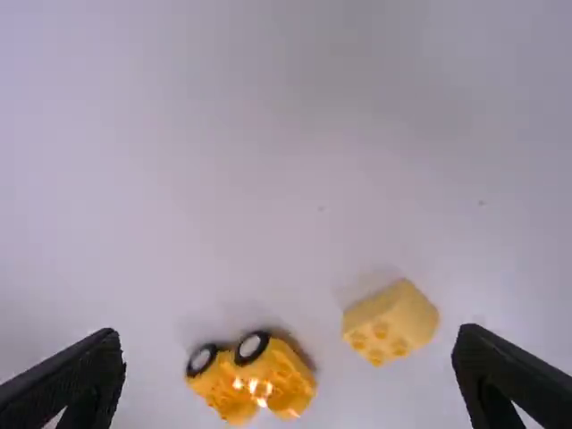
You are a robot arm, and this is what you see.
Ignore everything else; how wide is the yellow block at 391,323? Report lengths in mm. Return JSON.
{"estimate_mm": 53}
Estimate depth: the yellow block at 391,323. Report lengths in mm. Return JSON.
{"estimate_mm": 193}
